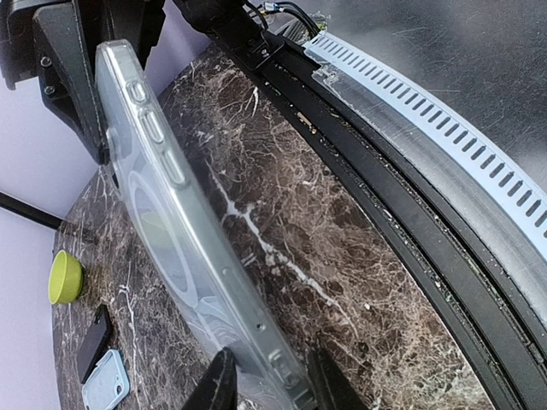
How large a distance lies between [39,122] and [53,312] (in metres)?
0.475

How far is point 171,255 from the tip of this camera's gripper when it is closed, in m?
0.051

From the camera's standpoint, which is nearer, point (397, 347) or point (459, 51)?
point (397, 347)

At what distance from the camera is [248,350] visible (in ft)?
0.228

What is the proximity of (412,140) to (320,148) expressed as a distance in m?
0.096

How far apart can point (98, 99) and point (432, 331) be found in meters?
0.244

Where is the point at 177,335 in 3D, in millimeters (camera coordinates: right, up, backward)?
(-103, -150, -307)

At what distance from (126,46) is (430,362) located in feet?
0.825

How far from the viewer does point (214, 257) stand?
71 millimetres

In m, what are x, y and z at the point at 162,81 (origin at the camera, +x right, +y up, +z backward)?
(-0.239, 0.286, -0.607)

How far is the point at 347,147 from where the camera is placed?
0.905ft

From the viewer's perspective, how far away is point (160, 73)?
593 millimetres

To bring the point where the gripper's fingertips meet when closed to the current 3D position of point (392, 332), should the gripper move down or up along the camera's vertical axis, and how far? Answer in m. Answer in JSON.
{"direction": "down", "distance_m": 0.041}

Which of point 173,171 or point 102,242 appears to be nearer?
point 173,171

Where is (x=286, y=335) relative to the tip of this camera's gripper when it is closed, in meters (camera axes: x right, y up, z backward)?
(0.015, -0.059, -0.146)

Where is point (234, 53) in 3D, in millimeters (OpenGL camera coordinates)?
(-54, 260, -454)

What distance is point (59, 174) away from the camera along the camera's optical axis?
69.2cm

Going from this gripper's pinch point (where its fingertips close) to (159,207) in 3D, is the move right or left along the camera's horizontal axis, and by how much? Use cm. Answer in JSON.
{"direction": "left", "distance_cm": 3.5}

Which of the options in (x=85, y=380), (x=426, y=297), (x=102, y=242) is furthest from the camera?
(x=102, y=242)

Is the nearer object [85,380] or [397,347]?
[397,347]

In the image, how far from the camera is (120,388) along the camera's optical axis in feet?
1.073

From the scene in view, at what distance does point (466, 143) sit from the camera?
0.675 ft

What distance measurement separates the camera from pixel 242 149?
360mm

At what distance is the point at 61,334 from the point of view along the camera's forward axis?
0.494 meters

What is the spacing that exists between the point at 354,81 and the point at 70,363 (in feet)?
2.234

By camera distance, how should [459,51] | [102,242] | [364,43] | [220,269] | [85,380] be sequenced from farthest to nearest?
[102,242] > [85,380] > [364,43] > [459,51] > [220,269]

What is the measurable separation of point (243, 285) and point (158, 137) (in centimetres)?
4.7
